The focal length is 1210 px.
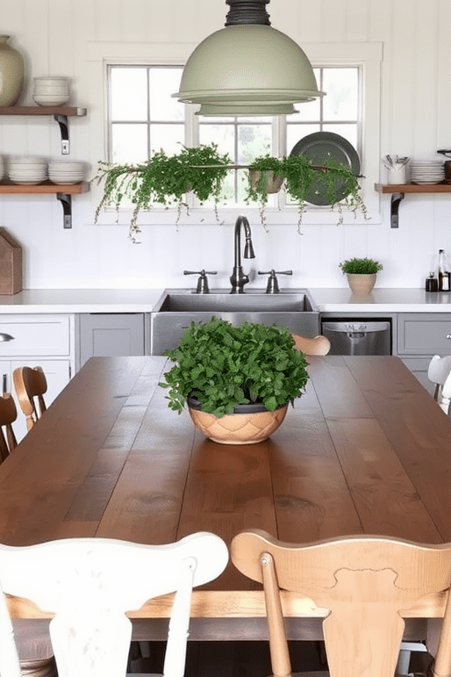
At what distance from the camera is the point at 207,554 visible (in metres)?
2.09

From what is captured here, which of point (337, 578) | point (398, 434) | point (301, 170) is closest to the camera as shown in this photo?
point (337, 578)

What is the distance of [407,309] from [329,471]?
2.86 meters

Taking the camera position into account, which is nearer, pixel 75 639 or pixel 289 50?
pixel 75 639

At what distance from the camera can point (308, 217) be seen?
6251 millimetres

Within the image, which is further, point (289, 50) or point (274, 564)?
point (289, 50)

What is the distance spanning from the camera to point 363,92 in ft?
20.2

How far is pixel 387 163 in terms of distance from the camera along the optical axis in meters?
6.05

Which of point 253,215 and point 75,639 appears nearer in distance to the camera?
point 75,639

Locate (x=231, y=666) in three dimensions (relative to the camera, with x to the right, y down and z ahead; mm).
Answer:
(15, 866, 3252)

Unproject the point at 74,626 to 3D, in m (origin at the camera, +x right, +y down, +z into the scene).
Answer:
(-0.26, 0.50, 2.12)

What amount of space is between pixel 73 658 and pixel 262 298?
154 inches

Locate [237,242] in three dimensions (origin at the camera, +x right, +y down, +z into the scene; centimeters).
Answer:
(6, -47, 588)

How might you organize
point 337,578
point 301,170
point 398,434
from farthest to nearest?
point 301,170, point 398,434, point 337,578

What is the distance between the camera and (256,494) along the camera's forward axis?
268 centimetres

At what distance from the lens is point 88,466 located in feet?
9.63

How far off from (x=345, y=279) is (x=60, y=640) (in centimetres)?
435

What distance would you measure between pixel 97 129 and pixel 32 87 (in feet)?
1.29

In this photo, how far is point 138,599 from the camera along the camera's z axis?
2.10 m

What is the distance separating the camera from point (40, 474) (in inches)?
113

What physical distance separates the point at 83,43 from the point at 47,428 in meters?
3.29

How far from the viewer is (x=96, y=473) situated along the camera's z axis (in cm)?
287

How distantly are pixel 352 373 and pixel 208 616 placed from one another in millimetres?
2059
